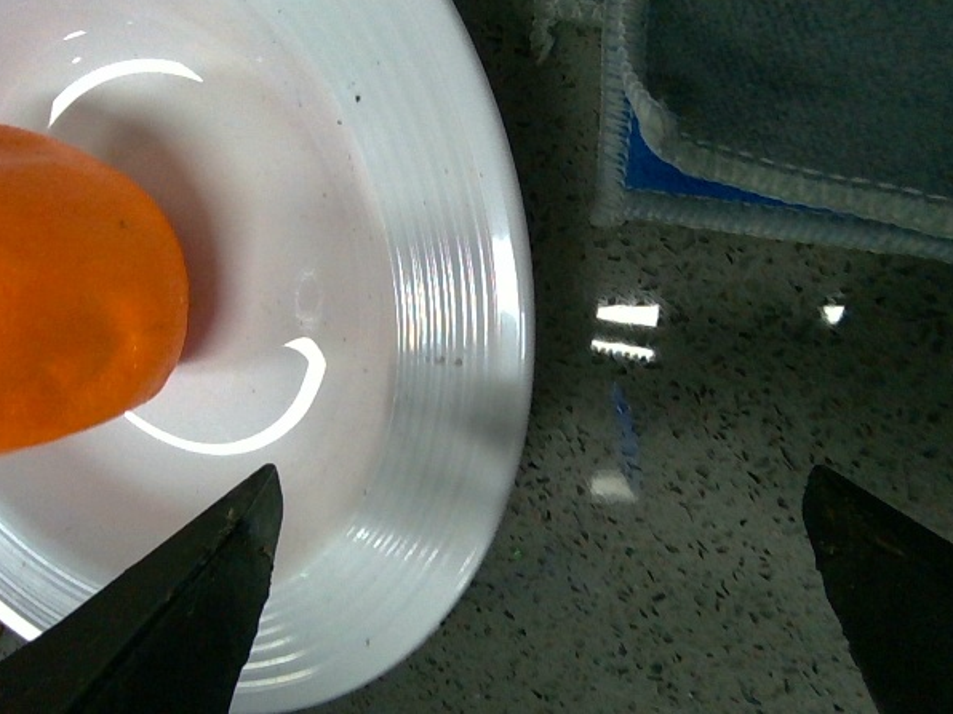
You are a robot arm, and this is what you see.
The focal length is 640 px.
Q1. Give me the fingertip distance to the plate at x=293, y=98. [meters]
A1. roughly 0.093 meters

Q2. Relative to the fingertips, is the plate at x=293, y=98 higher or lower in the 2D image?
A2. higher

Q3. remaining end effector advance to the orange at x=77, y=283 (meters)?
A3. roughly 0.036 meters

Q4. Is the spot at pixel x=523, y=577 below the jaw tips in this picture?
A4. yes

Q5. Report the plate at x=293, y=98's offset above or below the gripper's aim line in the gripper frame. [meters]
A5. up by 0.047 meters

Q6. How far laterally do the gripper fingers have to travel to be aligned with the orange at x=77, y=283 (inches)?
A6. left by 3.4 inches

